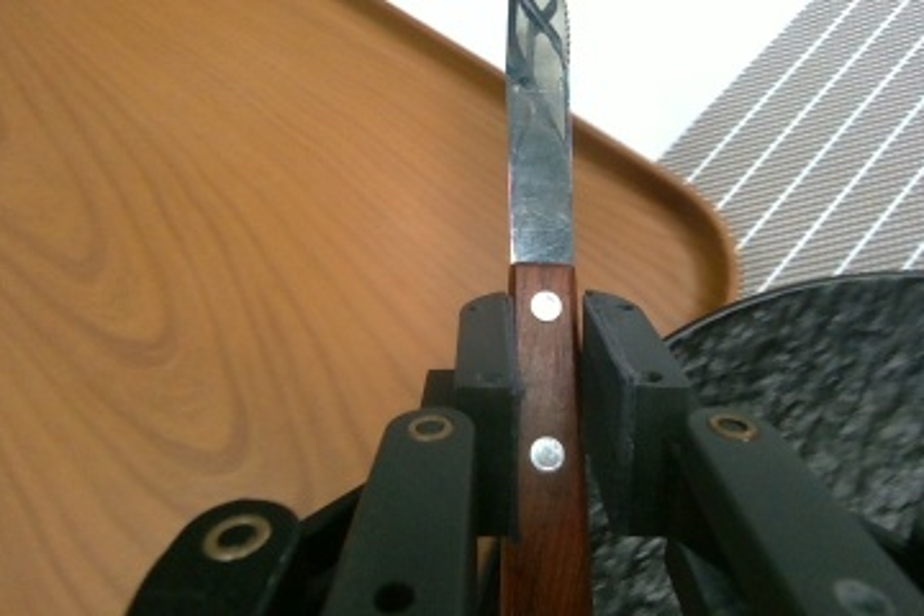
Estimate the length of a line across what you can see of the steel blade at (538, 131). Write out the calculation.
True size ≈ 1.1 cm
Endpoints: (512, 132), (569, 131)
Size in pixels = √((569 − 512)² + (132 − 131)²) = 57 px
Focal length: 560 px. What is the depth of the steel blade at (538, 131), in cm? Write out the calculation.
Distance from the camera = focal length × true size / size in pixels = 560 × 1.1 / 57 = 10.8 cm
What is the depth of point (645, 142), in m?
0.186
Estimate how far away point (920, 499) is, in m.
0.124
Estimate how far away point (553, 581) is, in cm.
7.9
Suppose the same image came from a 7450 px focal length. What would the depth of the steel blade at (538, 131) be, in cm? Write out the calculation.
Distance from the camera = focal length × true size / size in pixels = 7450 × 1.1 / 57 = 143.8 cm
